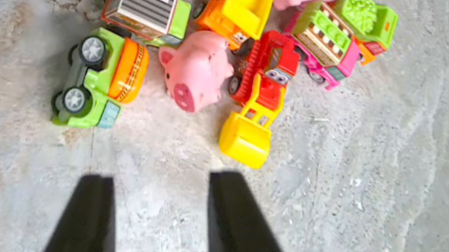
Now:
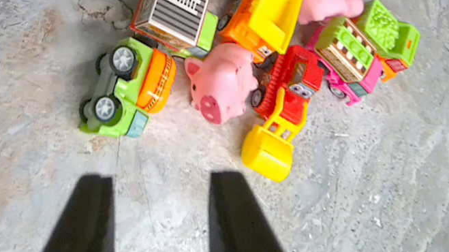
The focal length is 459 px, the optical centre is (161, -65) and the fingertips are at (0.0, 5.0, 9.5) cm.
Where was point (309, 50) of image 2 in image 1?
[286, 35]
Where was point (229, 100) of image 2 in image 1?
[203, 87]
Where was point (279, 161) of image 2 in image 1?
[257, 148]
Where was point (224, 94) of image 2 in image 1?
[197, 82]
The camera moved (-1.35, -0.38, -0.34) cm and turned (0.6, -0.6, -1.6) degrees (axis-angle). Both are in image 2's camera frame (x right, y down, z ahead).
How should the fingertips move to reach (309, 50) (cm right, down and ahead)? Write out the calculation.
Match in image 1: (286, 35)
Lens distortion: small
Corrected for the turn = (286, 35) rotated by (-0.6, 0.6, 1.6) degrees = (289, 44)
Disparity in x = 289 - 309 = -20 px
Pixels from centre = 289 - 161 = 128 px
Depth = (focal length · move right - pixels from centre · move ahead) / disparity = (459 · (-1.35) - 128 · (-0.34)) / (-20) = (-619.65 - (-43.52)) / (-20) = -576.13 / (-20) = 28.8 cm
Right of the camera ≈ 9.3 cm
Down from the camera ≈ 6.7 cm
From the fingertips = (right, down, depth) - fingertips = (9.3, 6.7, 28.8) - (0.0, 5.0, 9.5) = (9.3, 1.7, 19.3) cm
If I closed now, would that point be between the fingertips? no
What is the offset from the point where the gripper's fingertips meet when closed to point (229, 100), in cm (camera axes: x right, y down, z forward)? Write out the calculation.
Match in image 1: (203, 87)
Lens distortion: small
Corrected for the turn = (203, 87) rotated by (-0.6, 0.6, 1.6) degrees = (204, 94)
Disparity in x = 204 - 229 = -25 px
Pixels from centre = 204 - 161 = 43 px
Depth = (focal length · move right - pixels from centre · move ahead) / disparity = (459 · (-1.35) - 43 · (-0.34)) / (-25) = (-619.65 - (-14.62)) / (-25) = -605.03 / (-25) = 24.2 cm
Right of the camera ≈ 3.6 cm
Down from the camera ≈ 8.1 cm
From the fingertips = (right, down, depth) - fingertips = (3.6, 8.1, 24.2) - (0.0, 5.0, 9.5) = (3.6, 3.1, 14.7) cm
If I closed now, would that point be between the fingertips? no
